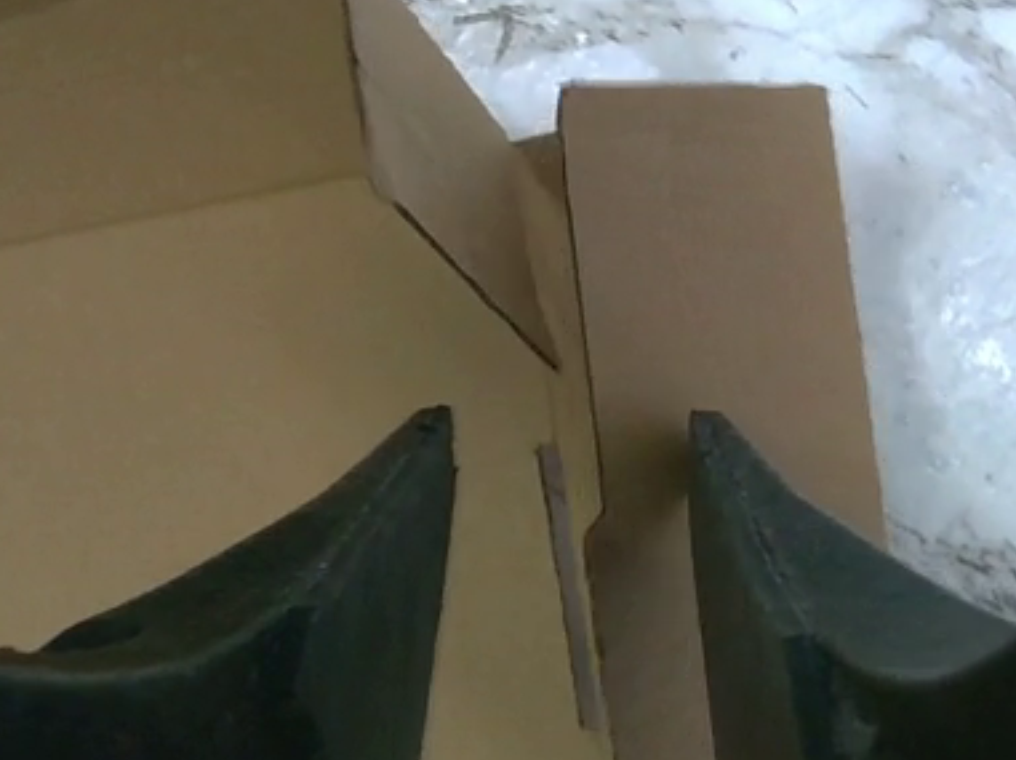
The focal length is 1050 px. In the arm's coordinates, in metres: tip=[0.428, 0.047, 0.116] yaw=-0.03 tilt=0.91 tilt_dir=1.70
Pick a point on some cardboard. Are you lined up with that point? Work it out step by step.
Cardboard: pixel (134, 209)
Spot straight below the gripper: (589, 428)
Gap right in the picture ≈ -0.126 m
Gap up in the picture ≈ 0.044 m
Picture right, in the arm's axes = (cos(yaw), sin(yaw)) = (cos(-0.03), sin(-0.03)) = (1.000, -0.030)
Picture up, in the arm's axes = (-sin(yaw), cos(yaw)) = (0.030, 1.000)
Move = gap right × picture right + gap up × picture up = -0.126 × (1.000, -0.030) + 0.044 × (0.030, 1.000) = (-0.125, 0.048) m
Target = tip + move = (0.428, 0.047) + (-0.125, 0.048) = (0.303, 0.095) m
Length of the move = √((-0.125)² + 0.048²) = 0.134 m
Lined up (within 0.02 m)? 0.134 ≥ 0.02, so no
